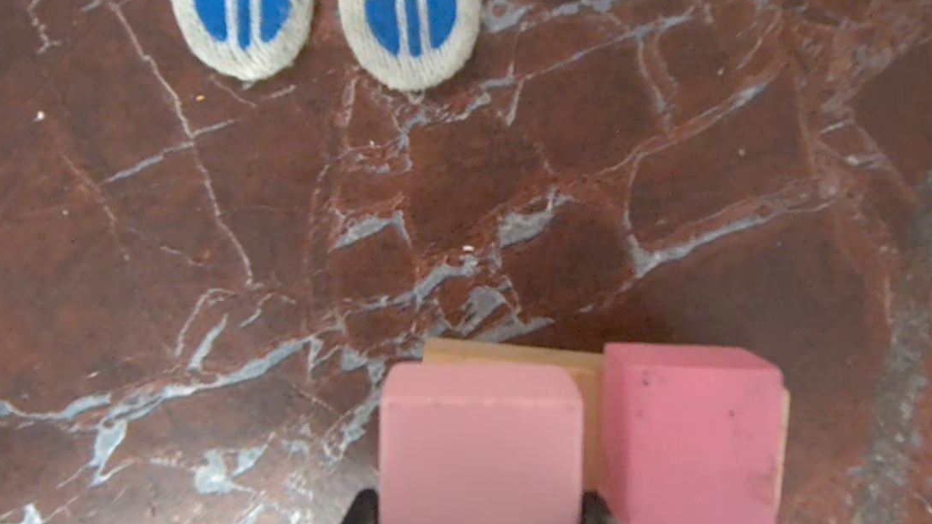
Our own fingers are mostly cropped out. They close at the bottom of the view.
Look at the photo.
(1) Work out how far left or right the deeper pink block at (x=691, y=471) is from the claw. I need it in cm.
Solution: 4 to the right
